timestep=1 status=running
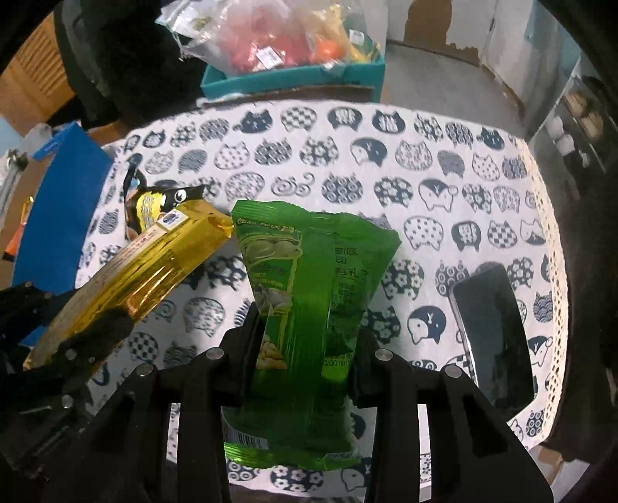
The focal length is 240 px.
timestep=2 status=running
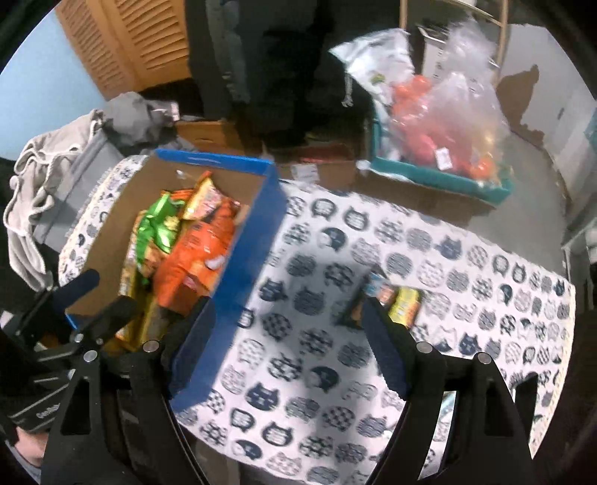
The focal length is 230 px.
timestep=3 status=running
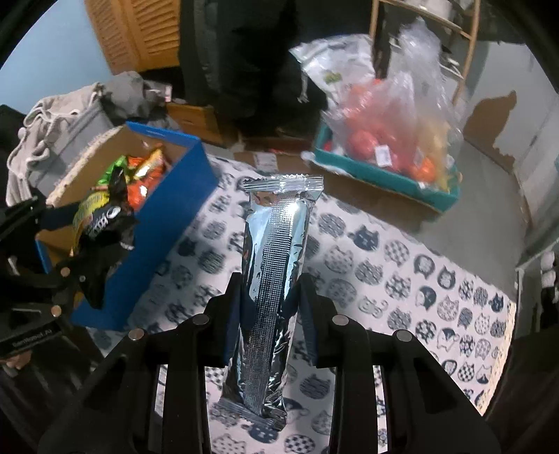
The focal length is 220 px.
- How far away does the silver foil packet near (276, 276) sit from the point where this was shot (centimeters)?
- about 10 centimeters
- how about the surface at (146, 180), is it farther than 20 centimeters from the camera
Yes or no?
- yes
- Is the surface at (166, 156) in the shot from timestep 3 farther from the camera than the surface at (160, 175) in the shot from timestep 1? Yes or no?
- yes
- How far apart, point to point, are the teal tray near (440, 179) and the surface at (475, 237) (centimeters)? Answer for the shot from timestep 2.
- about 16 centimeters
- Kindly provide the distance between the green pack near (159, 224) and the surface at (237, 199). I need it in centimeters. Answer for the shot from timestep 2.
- about 13 centimeters
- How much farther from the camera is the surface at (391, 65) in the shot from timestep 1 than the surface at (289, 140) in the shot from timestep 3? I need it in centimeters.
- 15 centimeters
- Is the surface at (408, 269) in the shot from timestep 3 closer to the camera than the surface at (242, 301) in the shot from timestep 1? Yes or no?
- no
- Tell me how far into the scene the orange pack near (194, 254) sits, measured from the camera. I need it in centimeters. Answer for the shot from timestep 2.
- about 24 centimeters
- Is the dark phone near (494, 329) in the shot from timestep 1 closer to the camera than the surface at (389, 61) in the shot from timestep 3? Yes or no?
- yes
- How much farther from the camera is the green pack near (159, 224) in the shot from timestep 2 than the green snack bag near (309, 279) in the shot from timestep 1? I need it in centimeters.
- 19 centimeters
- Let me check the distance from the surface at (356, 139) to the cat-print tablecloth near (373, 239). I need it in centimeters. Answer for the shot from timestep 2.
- about 50 centimeters
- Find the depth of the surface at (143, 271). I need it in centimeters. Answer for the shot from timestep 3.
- about 27 centimeters
